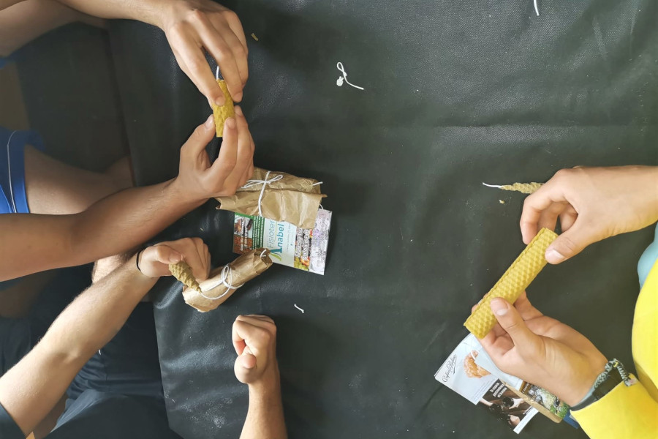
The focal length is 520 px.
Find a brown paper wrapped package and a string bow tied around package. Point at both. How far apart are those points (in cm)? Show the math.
Brown paper wrapped package: at (278, 198), depth ~ 76.0 cm
String bow tied around package: at (264, 186), depth ~ 75.7 cm
Difference across the image ~ 2.6 cm
Depth difference = 76.0 - 75.7 = 0.3 cm
Distance = sqrt(difference across the image**2 + depth difference**2) = sqrt(2.6**2 + 0.3**2) = 2.6 cm
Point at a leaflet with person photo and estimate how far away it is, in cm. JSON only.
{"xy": [483, 385], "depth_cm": 77.3}
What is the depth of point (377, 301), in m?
0.787
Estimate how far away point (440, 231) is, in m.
0.753
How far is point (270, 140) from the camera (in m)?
0.787
